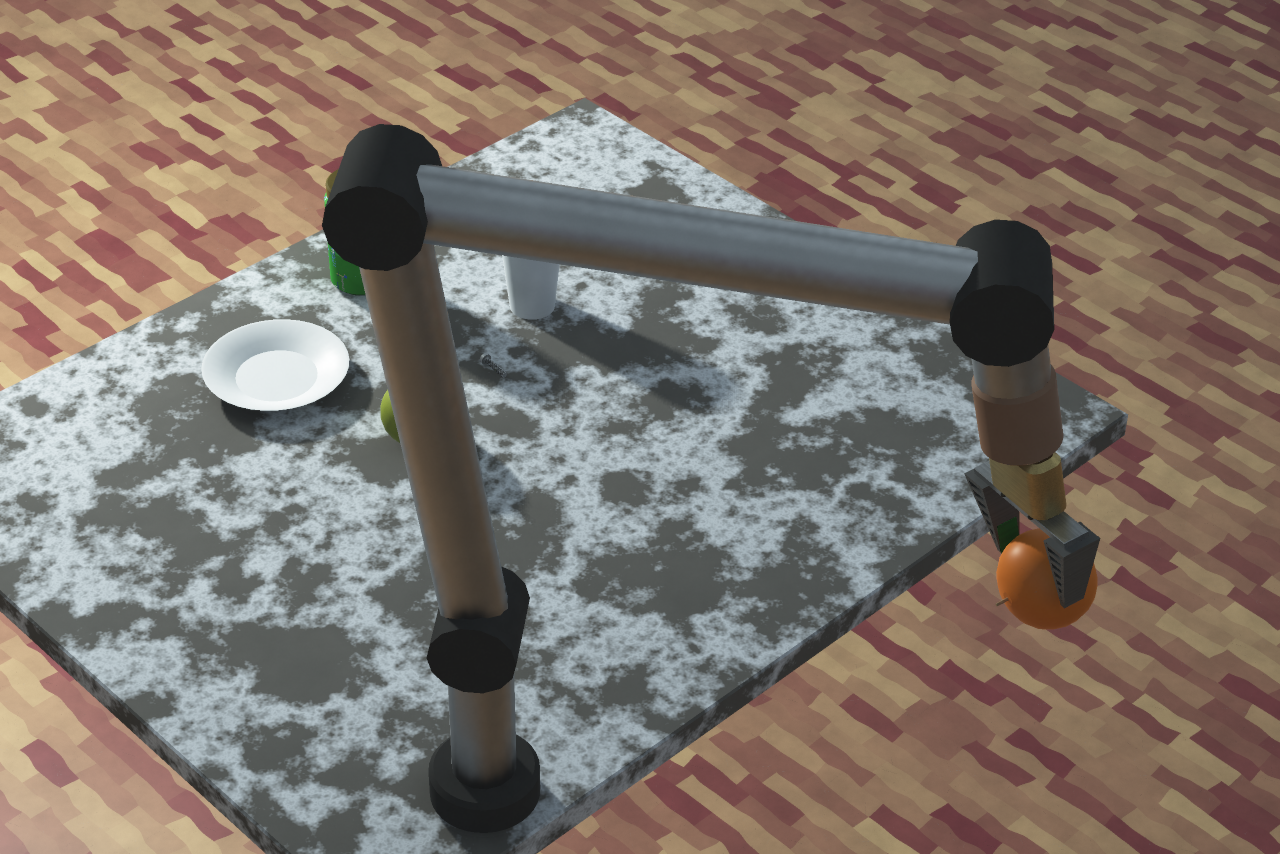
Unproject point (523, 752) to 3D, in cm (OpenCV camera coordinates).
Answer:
(-9.5, 26.5, 206.6)

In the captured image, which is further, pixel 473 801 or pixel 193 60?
pixel 193 60

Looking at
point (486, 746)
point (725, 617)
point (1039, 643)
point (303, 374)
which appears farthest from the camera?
point (1039, 643)

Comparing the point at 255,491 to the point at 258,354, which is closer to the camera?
the point at 255,491

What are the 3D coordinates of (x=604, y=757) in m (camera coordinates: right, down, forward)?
(-0.030, 0.275, 2.110)

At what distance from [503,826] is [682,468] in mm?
477

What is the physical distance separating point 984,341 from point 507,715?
20.98 inches

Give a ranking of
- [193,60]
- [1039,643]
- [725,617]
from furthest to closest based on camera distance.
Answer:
[193,60], [1039,643], [725,617]

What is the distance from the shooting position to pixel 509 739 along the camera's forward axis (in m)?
2.014

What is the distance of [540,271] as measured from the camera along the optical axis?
8.278 ft

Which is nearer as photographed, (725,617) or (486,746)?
(486,746)

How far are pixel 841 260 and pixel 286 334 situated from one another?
97.0 cm

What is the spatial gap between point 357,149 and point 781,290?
0.980 ft

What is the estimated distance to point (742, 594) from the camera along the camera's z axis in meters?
2.263

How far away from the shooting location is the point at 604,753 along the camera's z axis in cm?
211.3

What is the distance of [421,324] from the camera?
1742mm

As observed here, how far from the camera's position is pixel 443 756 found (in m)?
2.061

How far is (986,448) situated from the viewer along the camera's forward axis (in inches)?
69.75

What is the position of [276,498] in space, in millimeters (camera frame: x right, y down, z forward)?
(-337, 66, 2353)

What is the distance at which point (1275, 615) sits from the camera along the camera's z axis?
3556mm

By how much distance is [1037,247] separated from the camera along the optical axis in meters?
1.705

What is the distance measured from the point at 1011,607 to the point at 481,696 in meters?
0.417

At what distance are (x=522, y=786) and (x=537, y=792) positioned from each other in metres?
0.024
